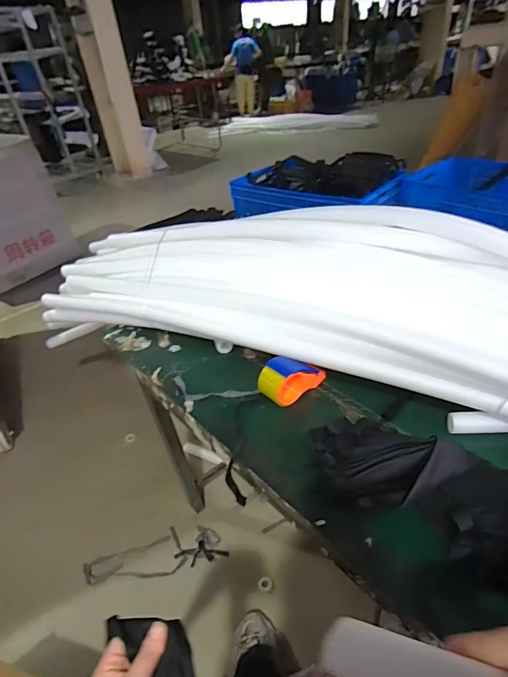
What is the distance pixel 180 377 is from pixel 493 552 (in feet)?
2.50

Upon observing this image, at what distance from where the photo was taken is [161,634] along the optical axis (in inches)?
14.54

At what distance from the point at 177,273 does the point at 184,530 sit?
3.129ft

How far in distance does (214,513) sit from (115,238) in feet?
3.60

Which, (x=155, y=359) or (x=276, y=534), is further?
(x=276, y=534)

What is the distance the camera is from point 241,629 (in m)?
1.09

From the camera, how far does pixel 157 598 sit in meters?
1.28

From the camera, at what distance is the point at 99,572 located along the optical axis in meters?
1.36

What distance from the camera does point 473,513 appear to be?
1.979ft

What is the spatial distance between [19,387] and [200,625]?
5.512 ft

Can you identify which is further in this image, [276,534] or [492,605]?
[276,534]

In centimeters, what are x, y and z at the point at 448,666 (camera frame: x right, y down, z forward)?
(13.2, 22.1, 23.6)

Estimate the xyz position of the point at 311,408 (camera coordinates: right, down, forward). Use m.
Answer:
(0.136, 0.165, 0.905)

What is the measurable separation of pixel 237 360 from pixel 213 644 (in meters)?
0.88

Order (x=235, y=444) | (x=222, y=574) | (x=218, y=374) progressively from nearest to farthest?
(x=235, y=444) < (x=218, y=374) < (x=222, y=574)

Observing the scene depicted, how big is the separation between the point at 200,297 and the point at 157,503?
988mm

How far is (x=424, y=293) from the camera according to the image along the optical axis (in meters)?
0.84

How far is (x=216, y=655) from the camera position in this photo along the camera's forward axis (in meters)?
1.08

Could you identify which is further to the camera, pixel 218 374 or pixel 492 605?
pixel 218 374

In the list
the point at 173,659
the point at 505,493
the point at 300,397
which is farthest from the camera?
the point at 300,397

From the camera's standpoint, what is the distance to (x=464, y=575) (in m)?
0.55

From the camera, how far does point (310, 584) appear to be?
1.26m

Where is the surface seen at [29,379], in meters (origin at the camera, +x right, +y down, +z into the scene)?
(-1.280, 0.251, 2.328)
